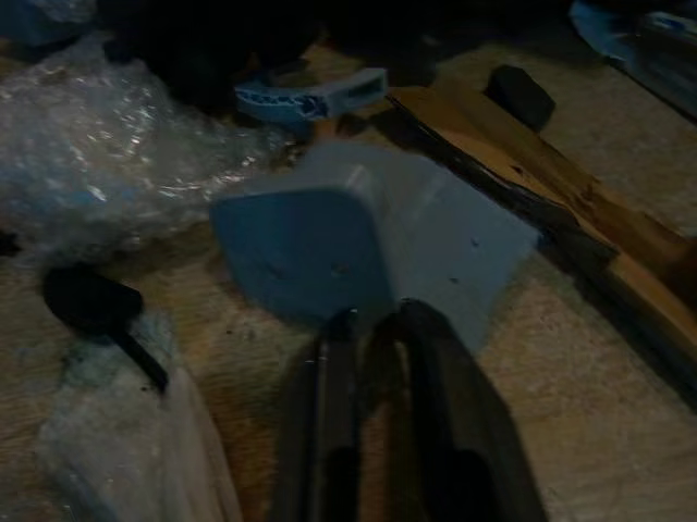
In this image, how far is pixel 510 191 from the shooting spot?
14.1cm

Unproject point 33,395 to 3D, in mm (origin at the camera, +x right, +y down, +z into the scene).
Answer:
(-92, 40, 127)

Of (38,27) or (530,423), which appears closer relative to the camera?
(530,423)

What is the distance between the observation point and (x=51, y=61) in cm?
19.2

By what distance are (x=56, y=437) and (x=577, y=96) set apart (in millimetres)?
213

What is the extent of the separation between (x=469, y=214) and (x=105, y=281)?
111 millimetres

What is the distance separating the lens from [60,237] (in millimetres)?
123

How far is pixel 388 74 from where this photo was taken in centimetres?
19.3

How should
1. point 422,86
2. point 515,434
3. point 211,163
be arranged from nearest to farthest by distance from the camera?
1. point 515,434
2. point 211,163
3. point 422,86

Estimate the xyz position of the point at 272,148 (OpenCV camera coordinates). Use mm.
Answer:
(-26, -37, 150)

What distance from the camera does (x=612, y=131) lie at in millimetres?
166

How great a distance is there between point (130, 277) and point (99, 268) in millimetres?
12

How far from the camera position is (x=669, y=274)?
12.4 centimetres

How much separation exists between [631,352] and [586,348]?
12 millimetres

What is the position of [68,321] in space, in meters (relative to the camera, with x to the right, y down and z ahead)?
(-0.081, 0.019, 0.126)

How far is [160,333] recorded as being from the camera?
129 millimetres

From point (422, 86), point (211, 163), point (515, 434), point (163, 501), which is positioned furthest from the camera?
point (422, 86)

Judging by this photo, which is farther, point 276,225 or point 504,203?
point 504,203

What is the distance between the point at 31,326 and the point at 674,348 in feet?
0.614

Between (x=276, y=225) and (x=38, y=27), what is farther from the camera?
(x=38, y=27)

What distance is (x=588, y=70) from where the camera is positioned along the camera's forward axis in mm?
186

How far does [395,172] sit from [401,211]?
16 mm

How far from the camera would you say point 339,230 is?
0.345 ft
